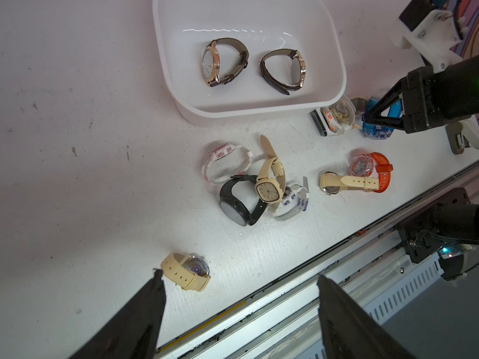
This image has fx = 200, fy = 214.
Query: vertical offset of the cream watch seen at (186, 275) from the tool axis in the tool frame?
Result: down by 3 in
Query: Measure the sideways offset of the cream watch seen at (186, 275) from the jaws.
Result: left by 2 in
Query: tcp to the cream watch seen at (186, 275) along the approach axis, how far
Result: 3 in
